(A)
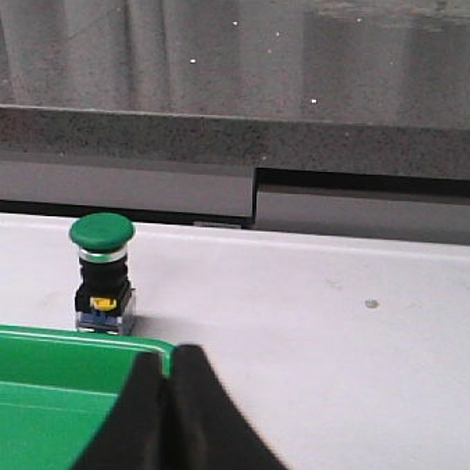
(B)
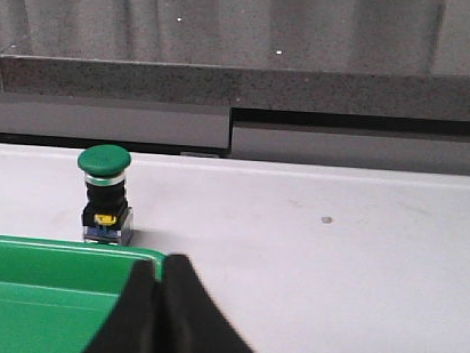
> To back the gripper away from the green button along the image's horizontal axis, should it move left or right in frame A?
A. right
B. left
A. right
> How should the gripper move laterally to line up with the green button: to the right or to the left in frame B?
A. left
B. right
A. left
